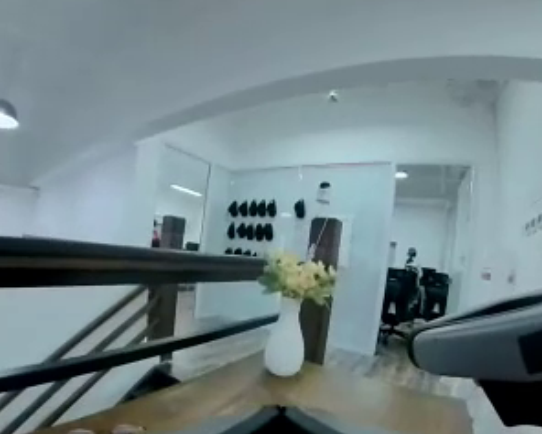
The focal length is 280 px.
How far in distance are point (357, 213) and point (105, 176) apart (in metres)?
3.23

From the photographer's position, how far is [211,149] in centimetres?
390.8

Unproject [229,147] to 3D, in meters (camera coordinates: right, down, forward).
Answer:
(-0.605, -1.042, 4.138)

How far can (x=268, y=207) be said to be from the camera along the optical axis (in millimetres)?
3939

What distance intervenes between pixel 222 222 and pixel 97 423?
3975 mm

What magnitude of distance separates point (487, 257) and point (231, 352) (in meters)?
2.54

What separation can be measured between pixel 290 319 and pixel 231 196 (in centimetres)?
378.1

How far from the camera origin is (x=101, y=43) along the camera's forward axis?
2.96 meters

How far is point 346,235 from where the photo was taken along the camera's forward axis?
130.66 inches

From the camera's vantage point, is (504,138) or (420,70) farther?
(504,138)

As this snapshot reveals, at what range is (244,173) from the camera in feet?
14.06

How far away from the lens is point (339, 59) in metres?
1.53

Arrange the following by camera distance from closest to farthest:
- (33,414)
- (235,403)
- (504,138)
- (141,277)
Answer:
(235,403) < (141,277) < (33,414) < (504,138)

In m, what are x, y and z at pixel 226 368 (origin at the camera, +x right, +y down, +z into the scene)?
(-0.116, 0.379, 0.618)

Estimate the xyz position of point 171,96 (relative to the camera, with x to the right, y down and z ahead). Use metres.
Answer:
(-0.852, -1.073, 2.329)

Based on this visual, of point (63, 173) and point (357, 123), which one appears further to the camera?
point (63, 173)

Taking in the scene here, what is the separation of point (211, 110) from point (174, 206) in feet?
6.14

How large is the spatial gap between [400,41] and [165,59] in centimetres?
207.2

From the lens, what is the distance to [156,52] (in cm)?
258.7

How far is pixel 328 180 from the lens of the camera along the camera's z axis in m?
3.57

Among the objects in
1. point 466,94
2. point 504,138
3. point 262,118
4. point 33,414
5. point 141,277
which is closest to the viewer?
point 141,277

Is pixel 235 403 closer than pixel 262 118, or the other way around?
pixel 235 403

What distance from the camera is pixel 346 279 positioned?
3.21 m
